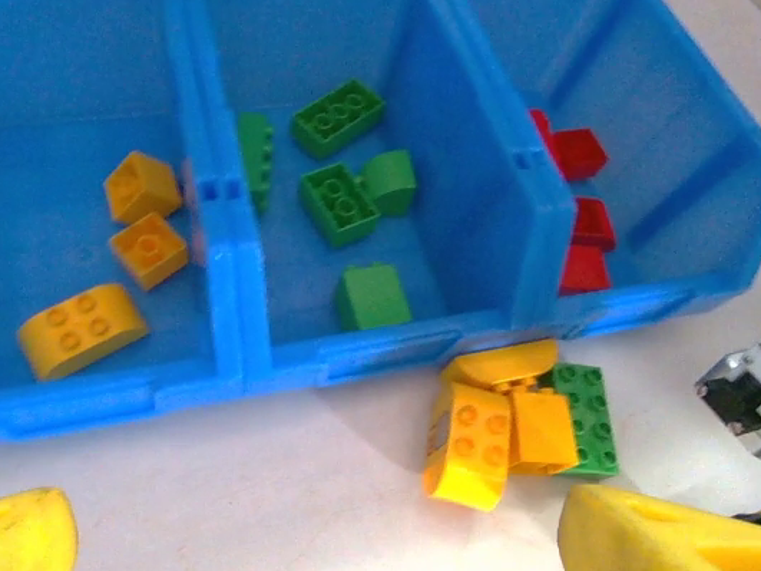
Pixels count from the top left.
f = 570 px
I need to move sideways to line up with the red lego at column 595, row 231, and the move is 7.5 inches to the right.
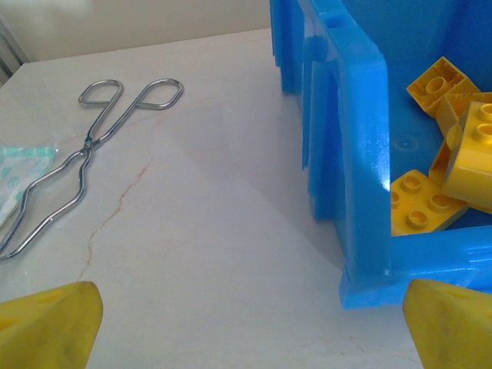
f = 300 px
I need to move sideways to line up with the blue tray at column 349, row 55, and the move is 1.1 inches to the right.
